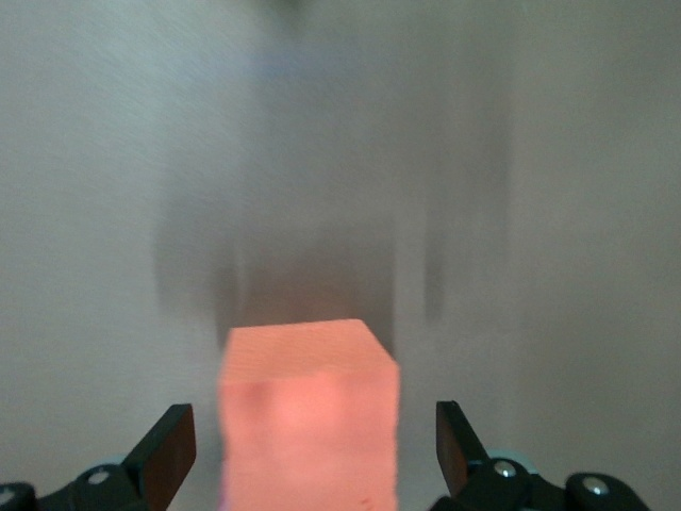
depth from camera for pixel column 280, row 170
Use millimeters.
178mm
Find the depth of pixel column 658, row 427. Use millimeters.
238mm
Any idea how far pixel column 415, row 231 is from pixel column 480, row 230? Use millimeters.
33mm
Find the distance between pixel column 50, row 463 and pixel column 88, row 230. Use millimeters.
106mm
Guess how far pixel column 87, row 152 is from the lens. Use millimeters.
164mm
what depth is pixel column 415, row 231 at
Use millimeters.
194mm
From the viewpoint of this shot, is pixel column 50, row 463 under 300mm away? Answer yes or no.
yes
